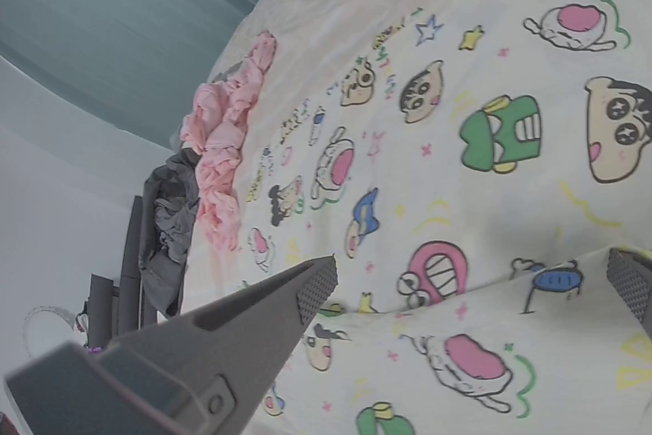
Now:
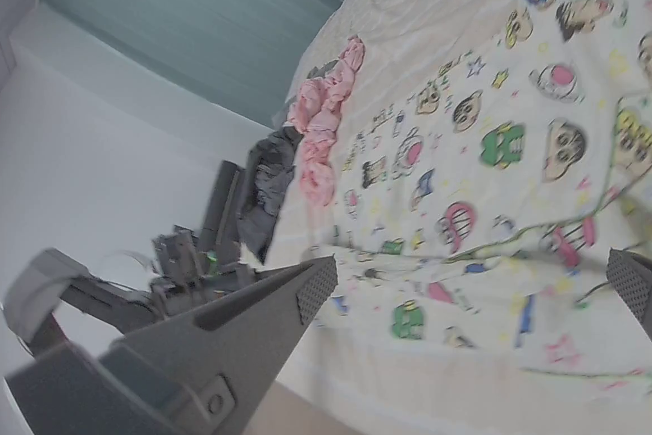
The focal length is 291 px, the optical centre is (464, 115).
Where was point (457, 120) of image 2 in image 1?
[407, 107]
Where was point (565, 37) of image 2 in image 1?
out of view
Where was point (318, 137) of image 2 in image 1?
[218, 158]
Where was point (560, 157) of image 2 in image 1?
[622, 137]
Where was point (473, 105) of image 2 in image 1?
[432, 82]
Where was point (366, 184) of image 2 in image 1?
[277, 219]
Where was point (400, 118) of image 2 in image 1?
[318, 118]
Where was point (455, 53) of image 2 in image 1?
[395, 17]
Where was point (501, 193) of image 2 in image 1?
[513, 216]
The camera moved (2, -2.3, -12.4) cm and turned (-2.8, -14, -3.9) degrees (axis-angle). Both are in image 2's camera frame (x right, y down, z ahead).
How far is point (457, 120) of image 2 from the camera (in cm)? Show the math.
Match in image 1: (407, 107)
Lens distortion: small
With the camera's turn undone = (407, 107) rotated by (2.8, 14, 3.9) degrees = (480, 92)
Parallax in y = 92 - 120 = -28 px
Pixels from centre = 92 - 115 = -23 px
Depth = (focal length * move down - pixels from centre * move ahead) / parallax = (291 * (-2.3) - (-23) * (-12.4)) / (-28) = (-669.3 - 285.2) / (-28) = -954.5 / (-28) = 34.1 cm
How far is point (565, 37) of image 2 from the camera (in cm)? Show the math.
Match in image 1: out of view, so can't triangulate
Estimated depth: about 26.0 cm
